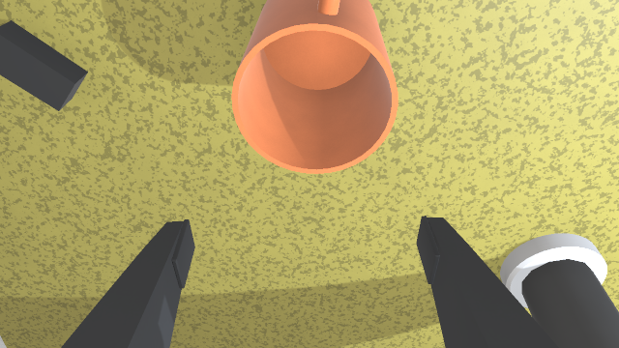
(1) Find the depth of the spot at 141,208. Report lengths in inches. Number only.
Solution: 15.7
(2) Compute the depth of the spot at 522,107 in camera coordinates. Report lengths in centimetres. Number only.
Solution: 32.7
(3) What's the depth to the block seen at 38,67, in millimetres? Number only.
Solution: 298
